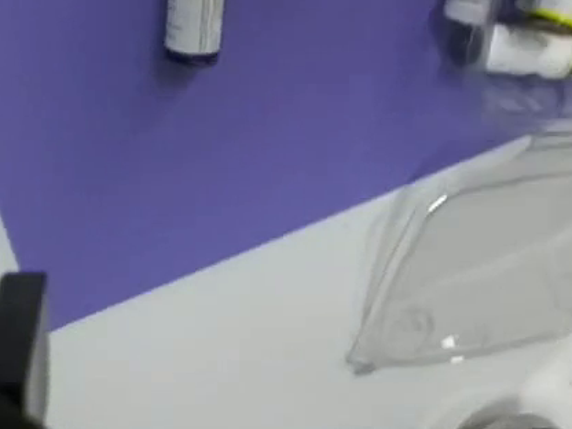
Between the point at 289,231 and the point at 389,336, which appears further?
the point at 389,336

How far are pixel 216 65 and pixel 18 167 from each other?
10.2 centimetres

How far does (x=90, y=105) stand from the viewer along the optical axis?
44.1cm

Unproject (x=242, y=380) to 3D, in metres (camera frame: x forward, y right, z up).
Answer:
(0.558, -0.025, -0.091)

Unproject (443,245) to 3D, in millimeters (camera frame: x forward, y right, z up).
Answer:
(578, 85, -17)

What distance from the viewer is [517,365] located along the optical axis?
661mm

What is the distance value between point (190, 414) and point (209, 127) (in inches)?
6.70

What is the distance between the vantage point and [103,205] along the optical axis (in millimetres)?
467

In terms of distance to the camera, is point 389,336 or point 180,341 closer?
point 180,341

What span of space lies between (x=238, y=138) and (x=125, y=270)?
85 mm

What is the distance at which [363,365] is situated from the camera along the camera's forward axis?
596 millimetres

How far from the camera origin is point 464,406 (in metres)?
0.657

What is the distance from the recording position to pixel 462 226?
57.9 centimetres

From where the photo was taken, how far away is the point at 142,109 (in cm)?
45.5

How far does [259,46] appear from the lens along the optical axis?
46.8 centimetres

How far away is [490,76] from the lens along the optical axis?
53.9 cm

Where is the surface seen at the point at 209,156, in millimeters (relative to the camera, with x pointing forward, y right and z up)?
(482, -37, 28)

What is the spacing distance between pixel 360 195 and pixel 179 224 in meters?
0.102

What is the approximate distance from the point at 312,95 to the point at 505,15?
0.103 metres

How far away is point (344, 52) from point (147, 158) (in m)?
0.108
